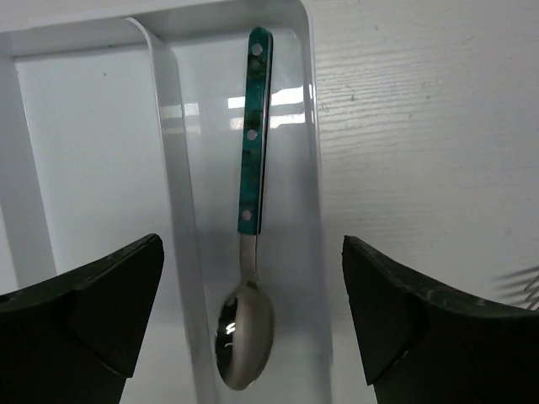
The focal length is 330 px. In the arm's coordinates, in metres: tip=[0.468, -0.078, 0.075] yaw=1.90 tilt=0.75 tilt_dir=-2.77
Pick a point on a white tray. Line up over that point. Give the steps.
White tray: at (98, 125)
Spot straight below the gripper: (258, 222)
Error right in the picture ~ -0.099 m
Error up in the picture ~ 0.058 m
Picture right, in the arm's axes = (cos(yaw), sin(yaw)) = (cos(1.90), sin(1.90)) = (-0.323, 0.946)
Picture up, in the arm's axes = (-sin(yaw), cos(yaw)) = (-0.946, -0.323)
Move = error right * picture right + error up * picture up = -0.099 * (-0.323, 0.946) + 0.058 * (-0.946, -0.323) = (-0.023, -0.112) m
New position = tip + move = (0.468, -0.078) + (-0.023, -0.112) = (0.445, -0.190) m
Distance to move = sqrt((-0.023)**2 + (-0.112)**2) = 0.114 m
Lined up before moving (within 0.02 m)? 0.114 >= 0.02, so no
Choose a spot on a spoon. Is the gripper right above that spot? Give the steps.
Spoon: at (244, 341)
Spot straight below the gripper: (258, 222)
Error right in the picture ~ -0.008 m
Error up in the picture ~ -0.073 m
Picture right, in the arm's axes = (cos(yaw), sin(yaw)) = (cos(1.90), sin(1.90)) = (-0.323, 0.946)
Picture up, in the arm's axes = (-sin(yaw), cos(yaw)) = (-0.946, -0.323)
Move = error right * picture right + error up * picture up = -0.008 * (-0.323, 0.946) + (-0.073) * (-0.946, -0.323) = (0.072, 0.016) m
New position = tip + move = (0.468, -0.078) + (0.072, 0.016) = (0.540, -0.062) m
Distance to move = sqrt(0.072**2 + 0.016**2) = 0.074 m
Lined up (within 0.02 m)? 0.074 >= 0.02, so no
